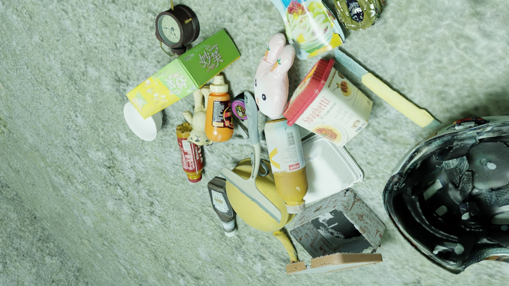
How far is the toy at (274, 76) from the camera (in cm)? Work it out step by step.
Edges: (280, 32), (266, 115)
Actual span ≈ 16.1 cm
Span in pixels = √((280 − 266)² + (115 − 32)²) = 84 px
Focal length ≈ 360 px
Depth = focal length × actual span / span in pixels = 360 × 16.1 / 84 = 69.0 cm
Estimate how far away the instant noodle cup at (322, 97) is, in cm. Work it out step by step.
Edges: (335, 61), (287, 123)
Actual span ≈ 13.9 cm
Span in pixels = √((335 − 287)² + (123 − 61)²) = 78 px
Depth = focal length × actual span / span in pixels = 360 × 13.9 / 78 = 64.2 cm
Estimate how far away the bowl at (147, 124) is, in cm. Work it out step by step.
Edges: (123, 114), (161, 125)
Actual span ≈ 10.8 cm
Span in pixels = √((161 − 123)² + (125 − 114)²) = 40 px
Depth = focal length × actual span / span in pixels = 360 × 10.8 / 40 = 97.2 cm
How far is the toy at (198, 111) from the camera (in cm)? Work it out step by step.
Edges: (197, 89), (200, 145)
Actual span ≈ 13.4 cm
Span in pixels = √((200 − 197)² + (145 − 89)²) = 56 px
Depth = focal length × actual span / span in pixels = 360 × 13.4 / 56 = 86.1 cm
